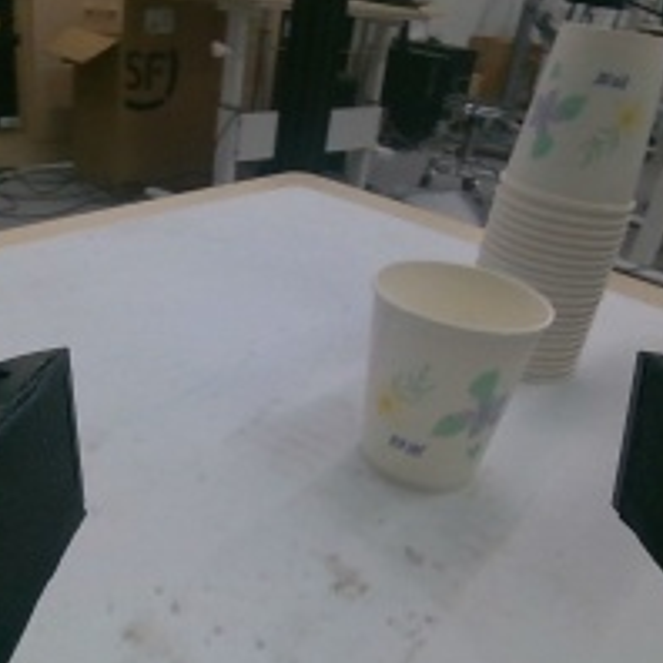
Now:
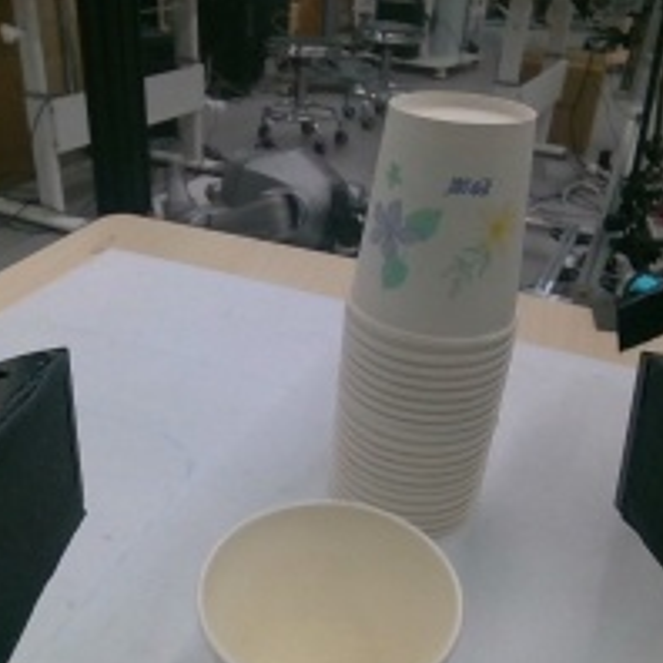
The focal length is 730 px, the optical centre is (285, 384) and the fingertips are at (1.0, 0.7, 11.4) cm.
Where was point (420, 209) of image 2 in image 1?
[570, 95]
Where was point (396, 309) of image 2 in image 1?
[539, 175]
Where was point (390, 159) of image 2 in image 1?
[554, 60]
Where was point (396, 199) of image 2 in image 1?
[553, 88]
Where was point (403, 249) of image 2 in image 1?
[552, 127]
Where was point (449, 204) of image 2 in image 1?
[594, 93]
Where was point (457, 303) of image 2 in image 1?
[587, 172]
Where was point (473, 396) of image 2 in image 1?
[591, 257]
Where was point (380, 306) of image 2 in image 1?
[527, 172]
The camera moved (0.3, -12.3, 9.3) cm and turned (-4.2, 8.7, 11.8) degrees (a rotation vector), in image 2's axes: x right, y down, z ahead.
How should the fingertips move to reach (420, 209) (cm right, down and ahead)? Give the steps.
Same point in image 1: (570, 95)
Lens distortion: small
Without the rotation = (570, 95) rotated by (4.2, -8.7, -11.8) degrees = (388, 3)
Shift in y = 3 - 209 = -206 px
Pixels from centre = 3 - 384 = -381 px
Depth = (focal length × move down - pixels from centre × move ahead) / shift = (730 × (-12.3) - (-381) × 9.3) / (-206) = (-8979 - (-3543.3)) / (-206) = -5435.7 / (-206) = 26.4 cm
Right of the camera = (x - centre x) × depth / focal length = (420 - 285) × 26.4 / 730 = 4.9 cm
Down from the camera = (y - centre y) × depth / focal length = (209 - 384) × 26.4 / 730 = -6.3 cm
From the fingertips = (right, down, depth) - fingertips = (4.9, -6.3, 26.4) - (1.0, 0.7, 11.4) = (3.9, -7.0, 15.0) cm
If I closed now, would that point be between the fingertips? no
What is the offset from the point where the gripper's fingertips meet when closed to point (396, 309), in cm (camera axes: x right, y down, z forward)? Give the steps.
Same point in image 1: (539, 175)
Lens distortion: small
Without the rotation = (539, 175) rotated by (4.2, -8.7, -11.8) degrees = (373, 88)
Shift in y = 88 - 309 = -221 px
Pixels from centre = 88 - 384 = -296 px
Depth = (focal length × move down - pixels from centre × move ahead) / shift = (730 × (-12.3) - (-296) × 9.3) / (-221) = (-8979 - (-2752.8)) / (-221) = -6226.2 / (-221) = 28.2 cm
Right of the camera = (x - centre x) × depth / focal length = (396 - 285) × 28.2 / 730 = 4.3 cm
Down from the camera = (y - centre y) × depth / focal length = (309 - 384) × 28.2 / 730 = -2.9 cm
From the fingertips = (right, down, depth) - fingertips = (4.3, -2.9, 28.2) - (1.0, 0.7, 11.4) = (3.3, -3.6, 16.8) cm
If I closed now, would that point be between the fingertips? no
